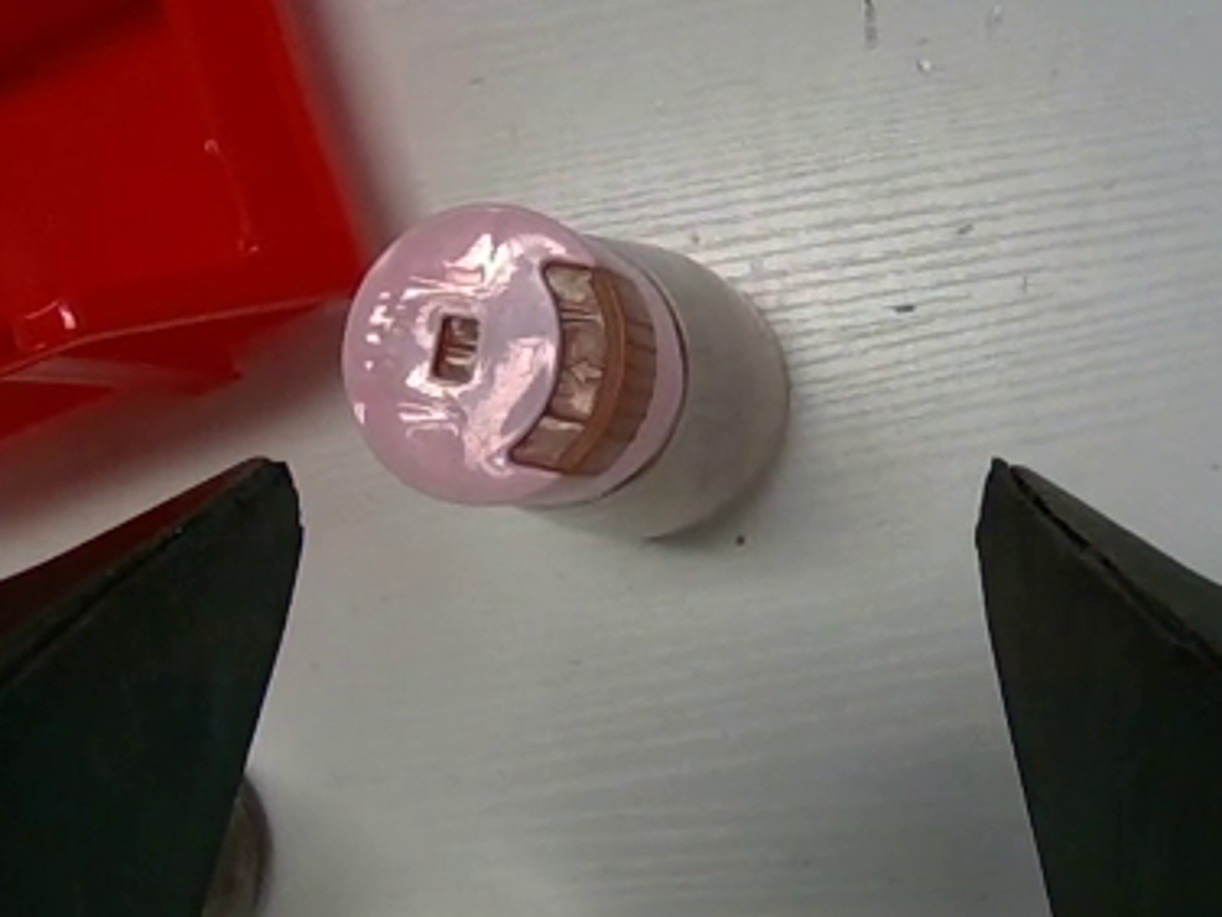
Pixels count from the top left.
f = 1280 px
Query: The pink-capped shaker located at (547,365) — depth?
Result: The camera is 18.9 centimeters from the pink-capped shaker located at (547,365).
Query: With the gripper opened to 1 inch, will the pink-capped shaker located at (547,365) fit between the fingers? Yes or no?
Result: No.
